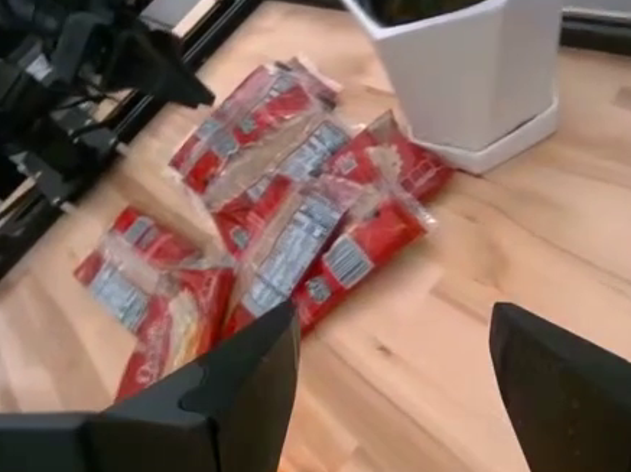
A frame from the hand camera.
Input: Where along the depth axis is the popcorn bag at 158,283, counting from the camera?
[a] 86 mm
[b] 454 mm
[c] 261 mm
[d] 150 mm
Output: b
Input: Which direction, left or right, aligns the end effector with the popcorn bag at 158,283?
[a] left
[b] right
Output: a
